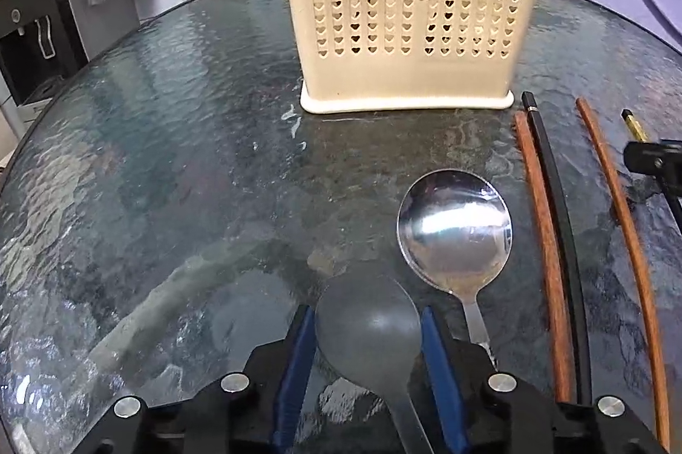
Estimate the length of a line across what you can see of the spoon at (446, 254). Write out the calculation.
True size ≈ 4.1 cm
Edge pixels: (399, 244), (503, 267)
Apparent size = √((503 - 399)² + (267 - 244)²) = 107 px
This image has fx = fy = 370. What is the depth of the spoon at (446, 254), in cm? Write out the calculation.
Distance = focal length · true size / apparent size = 370 · 4.1 / 107 = 14.2 cm
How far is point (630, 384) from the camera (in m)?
0.108
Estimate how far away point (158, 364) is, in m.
0.118
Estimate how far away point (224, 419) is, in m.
0.061
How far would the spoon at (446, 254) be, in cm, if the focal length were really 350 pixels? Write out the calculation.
Distance = focal length · true size / apparent size = 350 · 4.1 / 107 = 13.4 cm
